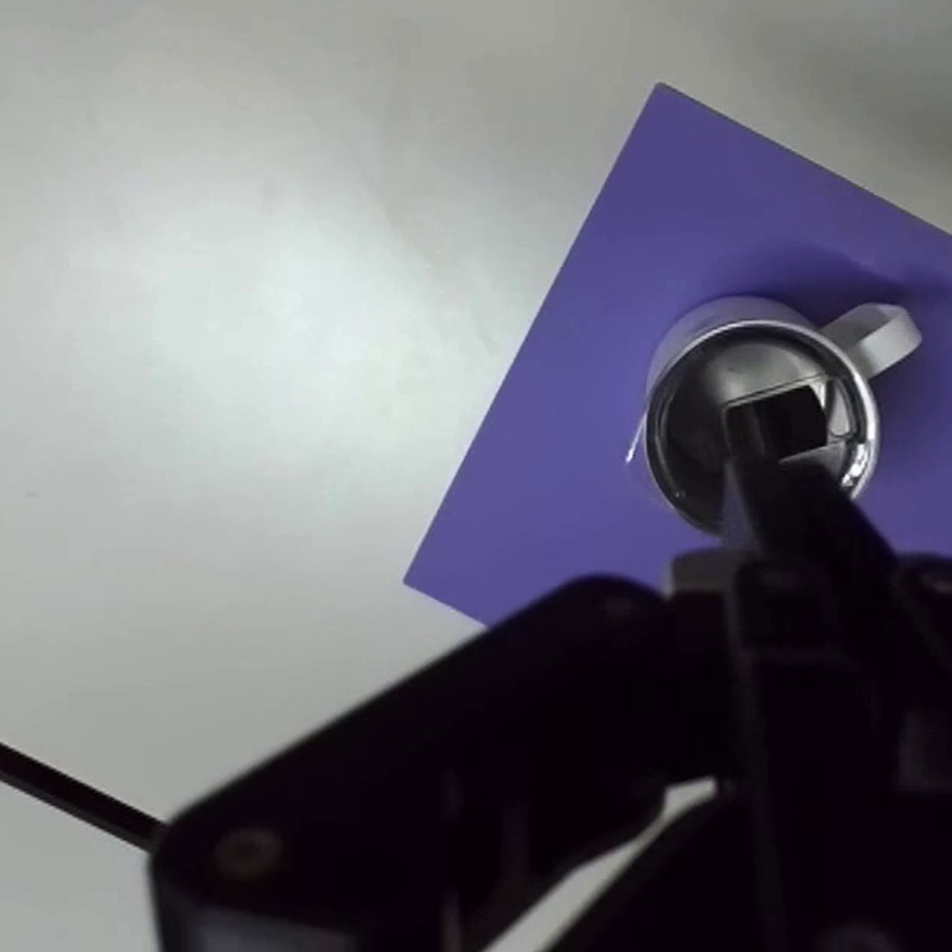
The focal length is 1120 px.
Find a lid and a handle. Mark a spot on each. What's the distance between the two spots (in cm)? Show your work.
Lid: pixel (691, 412), depth ~ 41.7 cm
Handle: pixel (881, 337), depth ~ 41.6 cm
Difference in the image plane ~ 7.5 cm
Depth difference = 41.7 - 41.6 = 0.1 cm
Straight-line distance = sqrt(difference in the image plane**2 + depth difference**2) = sqrt(7.5**2 + 0.1**2) = 7.5 cm
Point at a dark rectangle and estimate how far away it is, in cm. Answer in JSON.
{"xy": [780, 421], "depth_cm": 41.3}
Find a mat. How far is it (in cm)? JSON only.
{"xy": [595, 311], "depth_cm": 50.4}
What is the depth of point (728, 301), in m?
0.473
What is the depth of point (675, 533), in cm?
52.2
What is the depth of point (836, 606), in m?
0.124
